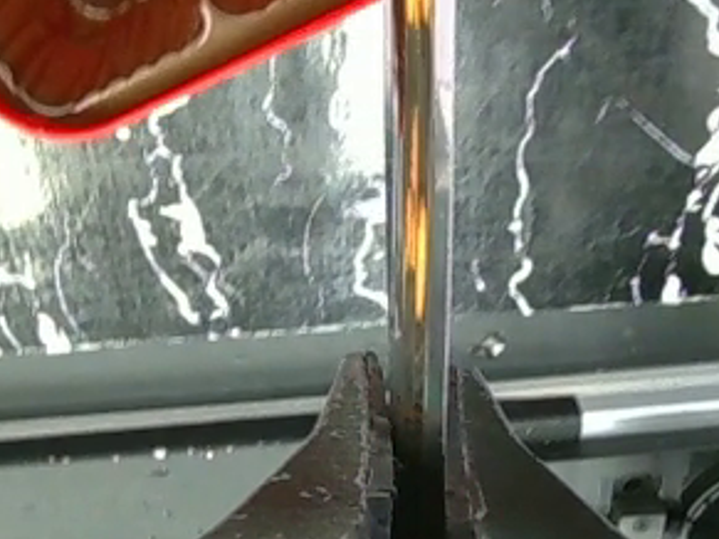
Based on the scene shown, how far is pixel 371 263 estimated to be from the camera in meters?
0.287

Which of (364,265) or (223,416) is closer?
(364,265)

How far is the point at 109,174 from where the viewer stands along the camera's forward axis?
10.57 inches

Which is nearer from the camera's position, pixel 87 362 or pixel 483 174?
pixel 483 174

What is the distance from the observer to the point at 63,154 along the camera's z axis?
265mm

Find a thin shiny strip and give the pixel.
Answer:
(421,25)

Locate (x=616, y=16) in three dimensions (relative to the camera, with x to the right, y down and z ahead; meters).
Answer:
(0.068, -0.067, 0.249)

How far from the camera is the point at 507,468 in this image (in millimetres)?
99

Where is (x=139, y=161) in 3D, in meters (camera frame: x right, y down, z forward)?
(-0.059, -0.029, 0.267)

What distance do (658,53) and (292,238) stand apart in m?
0.114

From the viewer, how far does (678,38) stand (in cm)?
25.2

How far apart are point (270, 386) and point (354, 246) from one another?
71 mm

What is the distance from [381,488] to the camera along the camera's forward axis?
95mm

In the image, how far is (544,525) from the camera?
84 millimetres

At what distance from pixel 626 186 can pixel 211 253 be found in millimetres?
122

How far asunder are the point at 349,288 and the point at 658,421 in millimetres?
120

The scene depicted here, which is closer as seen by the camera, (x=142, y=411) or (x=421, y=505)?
(x=421, y=505)

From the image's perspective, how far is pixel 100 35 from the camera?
0.231m
